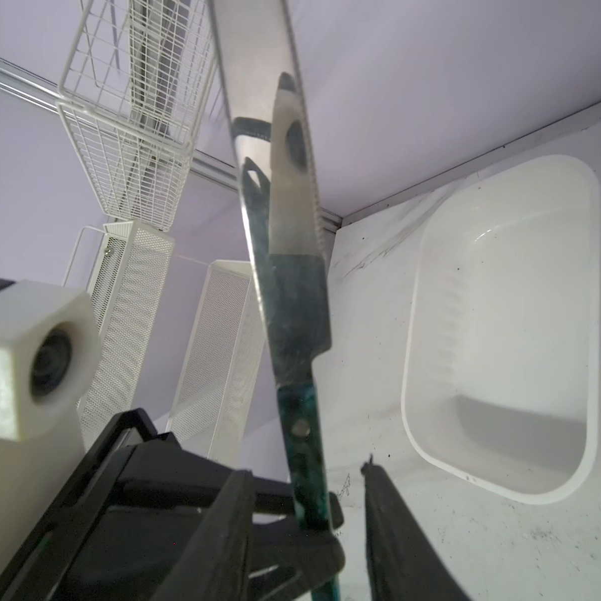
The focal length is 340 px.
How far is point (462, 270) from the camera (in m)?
0.38
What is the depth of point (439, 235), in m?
0.37
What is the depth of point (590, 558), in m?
0.23
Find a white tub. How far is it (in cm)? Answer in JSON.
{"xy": [515, 361], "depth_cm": 31.2}
